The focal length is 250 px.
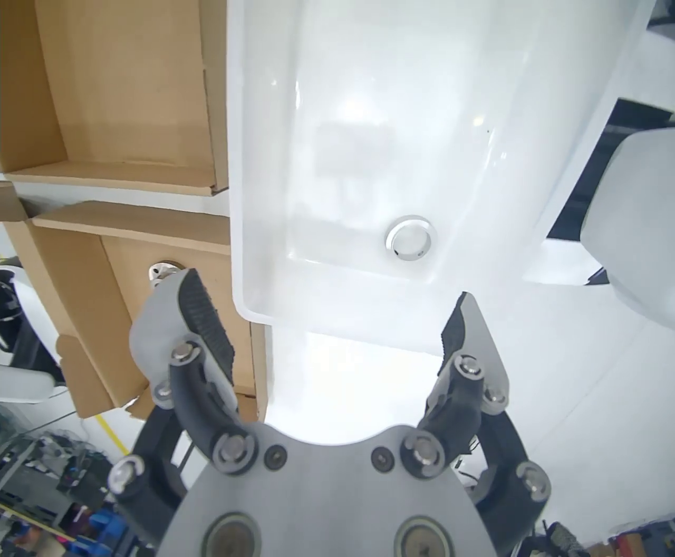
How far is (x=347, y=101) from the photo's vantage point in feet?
0.665

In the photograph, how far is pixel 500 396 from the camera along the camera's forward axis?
7.8 cm

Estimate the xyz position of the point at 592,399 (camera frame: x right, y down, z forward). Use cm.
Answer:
(146.2, 64.8, 127.0)

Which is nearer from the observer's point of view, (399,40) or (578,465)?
(399,40)

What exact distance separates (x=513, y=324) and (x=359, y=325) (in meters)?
1.077

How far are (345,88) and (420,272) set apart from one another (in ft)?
0.603

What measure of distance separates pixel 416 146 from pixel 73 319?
0.428 meters

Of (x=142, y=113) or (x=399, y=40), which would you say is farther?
(x=142, y=113)

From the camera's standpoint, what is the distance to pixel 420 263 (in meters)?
0.263

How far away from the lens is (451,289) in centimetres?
27.6

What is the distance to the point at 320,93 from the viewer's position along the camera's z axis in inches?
7.95

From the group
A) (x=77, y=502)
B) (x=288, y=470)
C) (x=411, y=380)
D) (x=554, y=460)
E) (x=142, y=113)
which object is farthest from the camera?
(x=77, y=502)

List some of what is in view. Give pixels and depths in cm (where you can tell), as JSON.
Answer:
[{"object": "open brown cardboard box", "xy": [89, 296], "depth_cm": 30.1}, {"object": "small silvery metal ring", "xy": [412, 245]}]

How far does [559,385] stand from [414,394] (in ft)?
4.584

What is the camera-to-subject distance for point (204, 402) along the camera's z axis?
69 mm

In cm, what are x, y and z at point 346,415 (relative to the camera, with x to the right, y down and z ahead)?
(3.0, 22.5, 42.0)

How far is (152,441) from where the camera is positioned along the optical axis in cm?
7.0

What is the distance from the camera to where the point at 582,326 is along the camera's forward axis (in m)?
1.022
